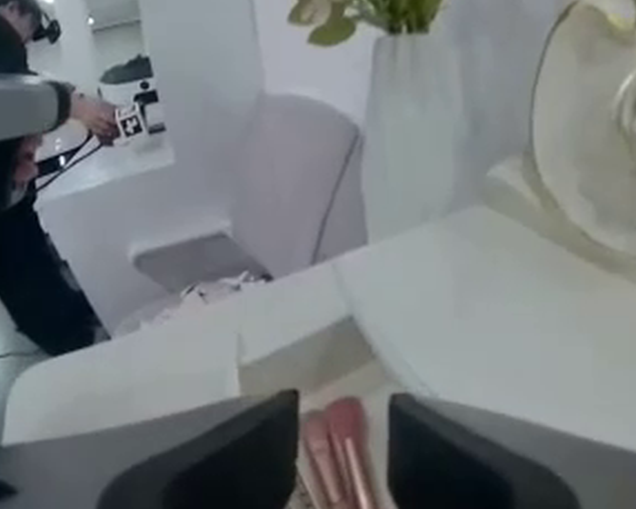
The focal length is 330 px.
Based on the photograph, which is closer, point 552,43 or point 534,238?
point 552,43

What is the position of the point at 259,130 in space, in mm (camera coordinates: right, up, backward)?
(-132, 271, -702)

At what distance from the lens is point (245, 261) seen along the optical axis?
907 millimetres

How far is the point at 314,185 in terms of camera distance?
0.483m

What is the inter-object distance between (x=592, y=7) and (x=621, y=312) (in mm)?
154

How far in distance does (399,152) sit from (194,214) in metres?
0.731

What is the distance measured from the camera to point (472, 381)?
0.123 m

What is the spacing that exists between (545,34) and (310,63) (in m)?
0.413

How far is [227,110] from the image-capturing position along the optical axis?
29.89 inches

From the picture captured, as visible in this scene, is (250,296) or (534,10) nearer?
(534,10)

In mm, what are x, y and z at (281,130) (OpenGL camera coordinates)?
(-71, 232, -600)

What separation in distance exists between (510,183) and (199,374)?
10.73 inches

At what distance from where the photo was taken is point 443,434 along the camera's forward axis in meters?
0.078

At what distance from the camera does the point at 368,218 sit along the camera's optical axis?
0.265 m

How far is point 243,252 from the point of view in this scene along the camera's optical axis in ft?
2.956

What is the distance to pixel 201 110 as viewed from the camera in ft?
2.419

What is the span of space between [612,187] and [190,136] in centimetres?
81.3

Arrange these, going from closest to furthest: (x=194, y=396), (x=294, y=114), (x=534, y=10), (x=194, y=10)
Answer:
(x=534, y=10), (x=194, y=396), (x=294, y=114), (x=194, y=10)

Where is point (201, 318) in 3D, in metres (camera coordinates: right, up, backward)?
(-0.110, -0.061, -0.309)

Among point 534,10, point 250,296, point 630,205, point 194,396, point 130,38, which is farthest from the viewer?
point 130,38

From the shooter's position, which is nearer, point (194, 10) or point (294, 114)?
point (294, 114)

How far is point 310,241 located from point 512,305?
37.1cm

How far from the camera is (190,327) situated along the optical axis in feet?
0.991
